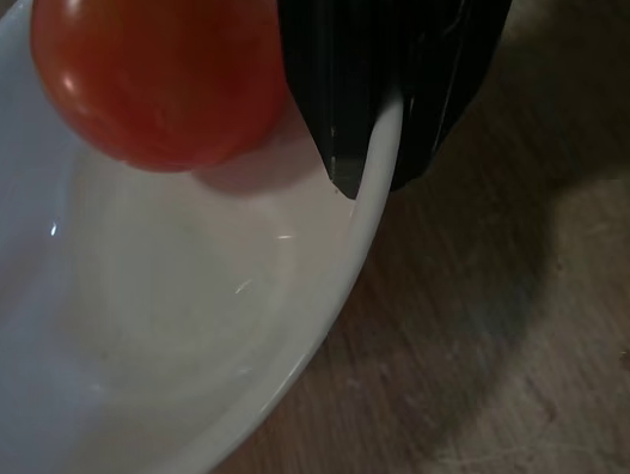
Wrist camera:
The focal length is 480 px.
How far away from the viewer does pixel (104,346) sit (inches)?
The camera is 5.5 in from pixel (104,346).

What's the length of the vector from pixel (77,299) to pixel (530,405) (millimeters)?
I get 129 mm.

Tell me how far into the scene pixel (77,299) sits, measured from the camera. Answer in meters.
Maybe 0.149 m.

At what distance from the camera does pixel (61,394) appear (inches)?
Looks like 5.2 in.

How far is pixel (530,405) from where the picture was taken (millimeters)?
I'd say 92 mm.

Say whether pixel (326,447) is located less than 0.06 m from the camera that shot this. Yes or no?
No.

